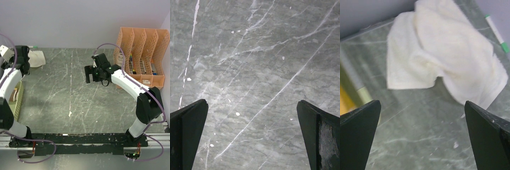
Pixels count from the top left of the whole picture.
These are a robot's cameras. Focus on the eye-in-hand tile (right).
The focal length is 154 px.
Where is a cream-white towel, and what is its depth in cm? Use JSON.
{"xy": [445, 53], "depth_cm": 34.3}
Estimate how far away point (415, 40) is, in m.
0.325
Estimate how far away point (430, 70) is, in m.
0.328
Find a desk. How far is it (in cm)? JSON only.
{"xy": [420, 141], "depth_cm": 33.1}
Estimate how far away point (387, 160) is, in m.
0.307
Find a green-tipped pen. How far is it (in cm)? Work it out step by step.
Position in the image: (495, 32)
Edges: (486, 15), (508, 52)
Span in pixels = √((508 − 486)² + (52 − 15)²) = 43 px
Actual span ≈ 12.4 cm
Depth = focal length × actual span ÷ span in pixels = 154 × 12.4 ÷ 43 = 44.4 cm
